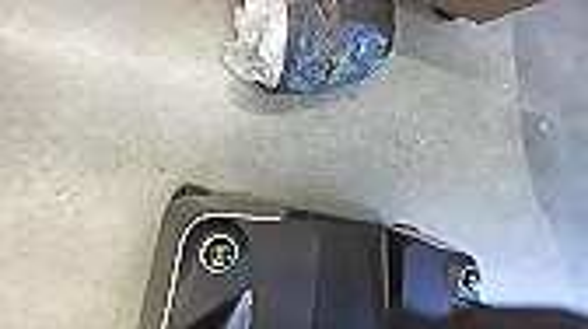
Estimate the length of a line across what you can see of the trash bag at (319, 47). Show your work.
True span ≈ 37.5 cm
Edges: (225, 47), (390, 47)
Apparent span = 390 - 225 = 165 px
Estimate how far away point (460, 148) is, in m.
1.110
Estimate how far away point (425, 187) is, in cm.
103.9
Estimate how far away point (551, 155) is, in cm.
134.4
